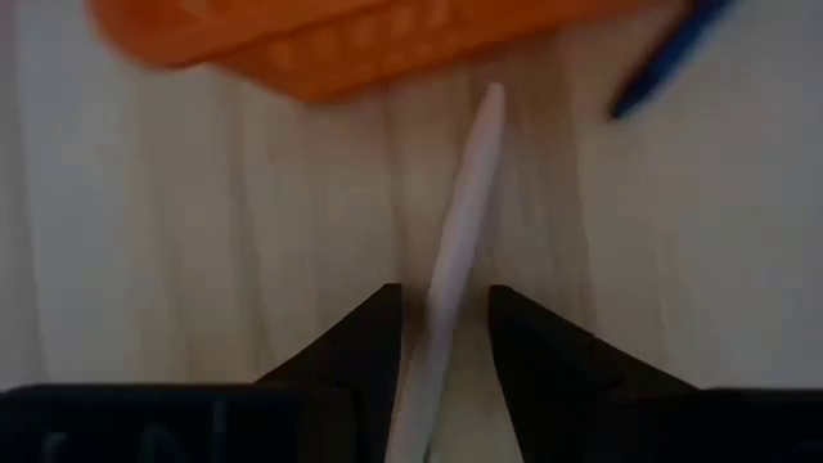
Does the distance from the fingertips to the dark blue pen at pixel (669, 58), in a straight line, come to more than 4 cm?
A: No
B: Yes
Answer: B: Yes
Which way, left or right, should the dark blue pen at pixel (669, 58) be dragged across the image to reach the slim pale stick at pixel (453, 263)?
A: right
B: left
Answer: B: left
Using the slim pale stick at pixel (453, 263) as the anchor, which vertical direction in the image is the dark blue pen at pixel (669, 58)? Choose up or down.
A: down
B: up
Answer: B: up
